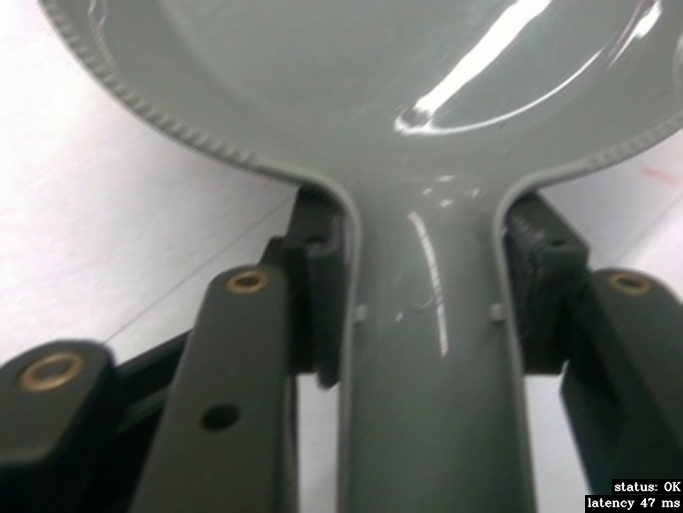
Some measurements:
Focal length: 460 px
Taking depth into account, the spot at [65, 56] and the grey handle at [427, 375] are 20.0 cm apart.
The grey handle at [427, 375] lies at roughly 7.8 cm from the camera.
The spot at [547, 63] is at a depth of 11.4 cm.
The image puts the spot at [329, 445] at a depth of 14.0 cm.
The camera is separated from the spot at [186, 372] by 5.8 cm.
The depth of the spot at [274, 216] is 16.5 cm.
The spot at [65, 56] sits 19.6 cm from the camera.
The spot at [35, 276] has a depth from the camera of 16.6 cm.
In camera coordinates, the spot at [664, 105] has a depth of 8.9 cm.
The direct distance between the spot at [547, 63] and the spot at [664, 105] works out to 3.4 cm.
